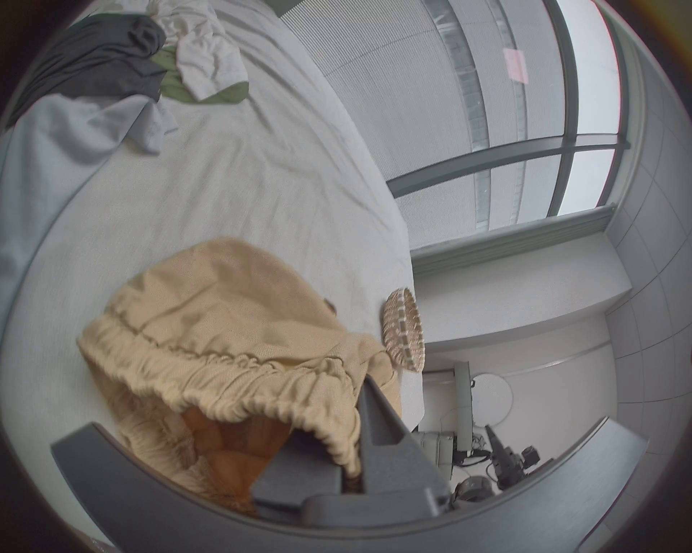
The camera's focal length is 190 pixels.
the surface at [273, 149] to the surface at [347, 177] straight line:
31.2 centimeters.
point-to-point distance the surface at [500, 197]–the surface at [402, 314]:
154.1 centimeters.
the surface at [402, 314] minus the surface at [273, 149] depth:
20.2 centimeters.
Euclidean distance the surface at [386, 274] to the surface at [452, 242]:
131.0 centimeters.
